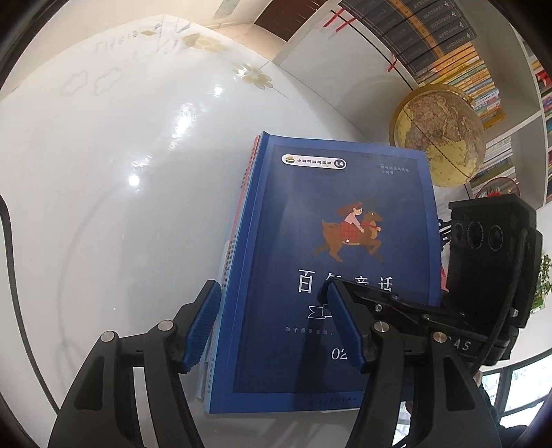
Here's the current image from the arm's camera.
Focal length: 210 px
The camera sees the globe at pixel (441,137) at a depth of 0.216 m.
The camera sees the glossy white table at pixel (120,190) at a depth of 0.113 m.
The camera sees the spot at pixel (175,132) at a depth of 0.153 m.
